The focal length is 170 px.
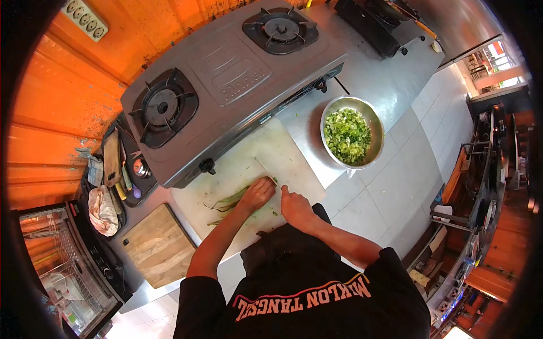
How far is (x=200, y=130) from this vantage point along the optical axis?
0.42m

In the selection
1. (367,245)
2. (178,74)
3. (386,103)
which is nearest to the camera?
(367,245)

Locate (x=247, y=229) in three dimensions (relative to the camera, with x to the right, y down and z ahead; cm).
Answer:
(-9.8, 20.9, 57.3)

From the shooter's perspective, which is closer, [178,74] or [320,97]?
[178,74]

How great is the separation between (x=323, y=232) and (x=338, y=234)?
0.124 ft

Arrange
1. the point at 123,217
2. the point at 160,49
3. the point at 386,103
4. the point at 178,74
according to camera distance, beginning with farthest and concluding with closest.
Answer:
1. the point at 386,103
2. the point at 123,217
3. the point at 160,49
4. the point at 178,74

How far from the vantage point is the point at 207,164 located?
1.594ft

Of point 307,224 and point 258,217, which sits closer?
point 307,224

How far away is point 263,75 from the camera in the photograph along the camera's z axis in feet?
1.40

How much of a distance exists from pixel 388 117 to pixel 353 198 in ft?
3.10

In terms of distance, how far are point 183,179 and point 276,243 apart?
0.32 meters

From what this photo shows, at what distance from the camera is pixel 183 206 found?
557 millimetres

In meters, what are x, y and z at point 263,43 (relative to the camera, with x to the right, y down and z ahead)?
(-0.035, -0.385, 0.429)

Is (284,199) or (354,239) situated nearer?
(354,239)

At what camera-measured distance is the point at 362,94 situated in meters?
0.65

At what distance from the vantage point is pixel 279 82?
1.423 feet

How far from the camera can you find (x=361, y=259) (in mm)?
336

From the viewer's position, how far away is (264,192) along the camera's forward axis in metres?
0.50

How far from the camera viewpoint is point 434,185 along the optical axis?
5.115 ft

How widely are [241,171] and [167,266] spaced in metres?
0.54

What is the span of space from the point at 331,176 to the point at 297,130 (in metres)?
0.20

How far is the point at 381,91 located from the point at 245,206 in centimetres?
77.6

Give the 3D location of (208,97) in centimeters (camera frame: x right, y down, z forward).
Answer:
(-17.9, -19.3, 41.4)
